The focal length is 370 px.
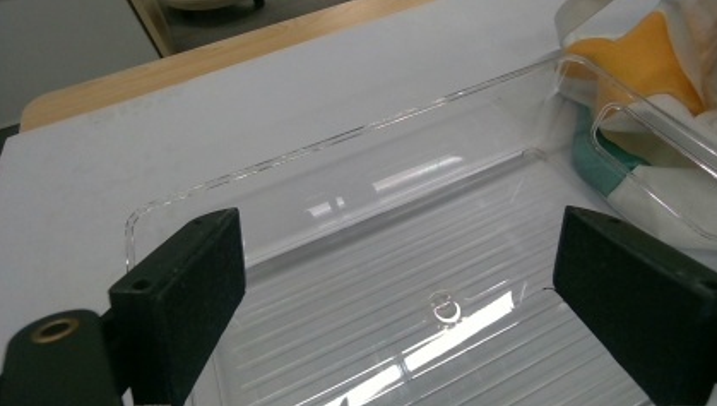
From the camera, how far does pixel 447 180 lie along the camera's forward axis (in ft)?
0.869

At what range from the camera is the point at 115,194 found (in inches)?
11.27

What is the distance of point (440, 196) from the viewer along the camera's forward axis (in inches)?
10.13

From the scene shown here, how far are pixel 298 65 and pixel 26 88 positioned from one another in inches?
51.14

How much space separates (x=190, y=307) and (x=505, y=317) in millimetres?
180

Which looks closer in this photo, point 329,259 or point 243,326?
point 243,326

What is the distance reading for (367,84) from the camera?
1.116ft

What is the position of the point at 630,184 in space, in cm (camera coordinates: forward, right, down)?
(22.5, 16.7, -1.2)

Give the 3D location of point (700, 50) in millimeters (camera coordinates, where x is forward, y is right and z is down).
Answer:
(210, 195, -87)

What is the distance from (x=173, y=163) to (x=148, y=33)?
1.201 m

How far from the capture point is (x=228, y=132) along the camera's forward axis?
317mm

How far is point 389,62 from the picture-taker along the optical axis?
1.173 ft

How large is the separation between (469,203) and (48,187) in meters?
0.327

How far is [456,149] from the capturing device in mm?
283

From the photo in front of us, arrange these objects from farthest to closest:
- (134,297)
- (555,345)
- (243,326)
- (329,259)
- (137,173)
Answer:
(137,173) → (329,259) → (243,326) → (555,345) → (134,297)

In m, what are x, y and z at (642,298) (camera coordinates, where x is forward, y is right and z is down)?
(0.068, 0.052, 0.018)

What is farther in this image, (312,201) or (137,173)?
(137,173)

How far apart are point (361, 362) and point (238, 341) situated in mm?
71

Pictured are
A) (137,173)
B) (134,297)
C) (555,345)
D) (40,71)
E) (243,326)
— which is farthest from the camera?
(40,71)

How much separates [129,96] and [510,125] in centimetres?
36.9

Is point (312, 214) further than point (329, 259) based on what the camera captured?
Yes

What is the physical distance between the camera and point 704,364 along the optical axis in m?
0.060

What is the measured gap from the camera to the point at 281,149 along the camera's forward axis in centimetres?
29.9
